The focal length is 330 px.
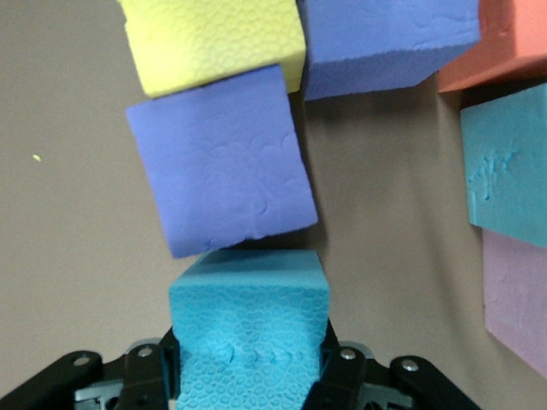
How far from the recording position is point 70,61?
0.567 ft

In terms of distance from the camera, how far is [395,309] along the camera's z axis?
7.39 inches

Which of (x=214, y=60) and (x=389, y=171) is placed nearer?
(x=214, y=60)

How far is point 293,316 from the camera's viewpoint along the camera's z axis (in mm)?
120

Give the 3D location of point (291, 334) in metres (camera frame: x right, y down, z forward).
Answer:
(0.005, 0.046, 0.121)

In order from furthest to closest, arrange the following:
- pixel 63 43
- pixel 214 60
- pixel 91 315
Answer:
pixel 91 315 → pixel 63 43 → pixel 214 60

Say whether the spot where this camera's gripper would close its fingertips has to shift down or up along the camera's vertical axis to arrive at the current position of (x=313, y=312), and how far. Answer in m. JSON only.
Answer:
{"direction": "up", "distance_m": 0.025}

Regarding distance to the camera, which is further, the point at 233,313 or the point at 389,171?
the point at 389,171

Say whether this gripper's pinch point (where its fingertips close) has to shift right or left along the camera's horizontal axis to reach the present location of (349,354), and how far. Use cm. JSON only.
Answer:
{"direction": "right", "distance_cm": 3.6}

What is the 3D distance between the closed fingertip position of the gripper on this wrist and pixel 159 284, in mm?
65

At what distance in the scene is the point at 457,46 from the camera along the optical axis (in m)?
0.116

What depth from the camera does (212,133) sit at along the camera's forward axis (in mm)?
120

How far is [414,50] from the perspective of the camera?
0.379ft

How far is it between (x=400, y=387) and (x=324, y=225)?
9.3cm

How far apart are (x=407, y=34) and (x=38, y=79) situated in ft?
0.598

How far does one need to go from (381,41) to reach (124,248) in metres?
0.164

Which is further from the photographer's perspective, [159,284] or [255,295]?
[159,284]

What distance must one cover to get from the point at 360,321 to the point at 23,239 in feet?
0.650

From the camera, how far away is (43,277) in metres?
0.190

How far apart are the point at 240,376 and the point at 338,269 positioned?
0.274 ft

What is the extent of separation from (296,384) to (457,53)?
0.455ft

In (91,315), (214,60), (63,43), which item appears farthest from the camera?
(91,315)

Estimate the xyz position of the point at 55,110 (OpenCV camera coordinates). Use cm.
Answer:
(-11.9, -5.3, 17.7)

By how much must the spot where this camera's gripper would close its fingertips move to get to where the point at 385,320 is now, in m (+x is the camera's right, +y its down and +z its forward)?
(0.073, 0.002, 0.025)

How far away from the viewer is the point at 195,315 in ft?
0.399

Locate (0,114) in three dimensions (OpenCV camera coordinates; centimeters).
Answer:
(-14.9, -5.1, 17.8)

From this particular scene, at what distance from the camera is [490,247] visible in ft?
0.574
